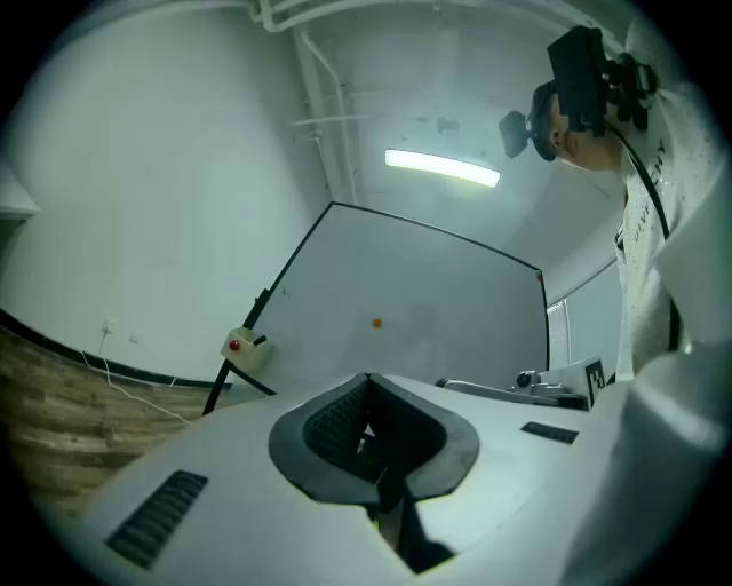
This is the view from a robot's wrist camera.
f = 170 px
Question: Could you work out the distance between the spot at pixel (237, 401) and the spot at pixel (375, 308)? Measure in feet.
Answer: 8.1

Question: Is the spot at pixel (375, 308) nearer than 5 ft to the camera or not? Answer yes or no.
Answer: yes

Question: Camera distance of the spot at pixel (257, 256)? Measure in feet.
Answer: 6.4

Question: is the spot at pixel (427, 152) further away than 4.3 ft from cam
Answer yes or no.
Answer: yes

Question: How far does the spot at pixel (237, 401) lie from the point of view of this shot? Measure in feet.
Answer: 5.7

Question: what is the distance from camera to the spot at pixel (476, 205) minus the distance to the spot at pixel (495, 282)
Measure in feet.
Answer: 5.2

